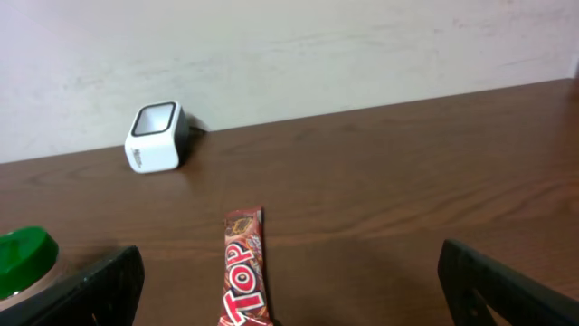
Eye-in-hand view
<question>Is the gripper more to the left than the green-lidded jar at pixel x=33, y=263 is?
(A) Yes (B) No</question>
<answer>B</answer>
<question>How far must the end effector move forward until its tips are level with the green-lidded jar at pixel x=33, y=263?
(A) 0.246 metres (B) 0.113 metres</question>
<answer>B</answer>
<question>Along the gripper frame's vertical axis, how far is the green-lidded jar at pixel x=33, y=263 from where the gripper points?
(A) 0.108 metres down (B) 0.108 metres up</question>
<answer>A</answer>
